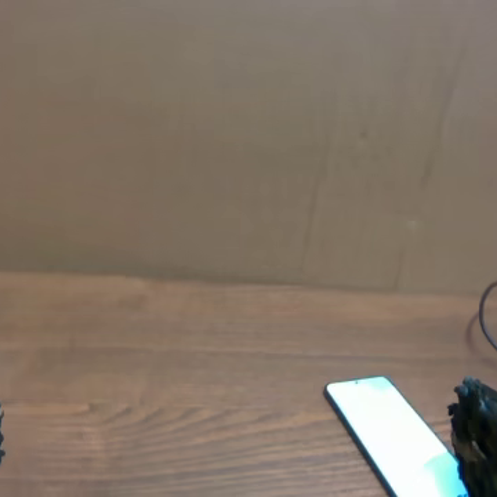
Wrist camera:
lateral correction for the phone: right
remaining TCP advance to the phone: 0.198 m
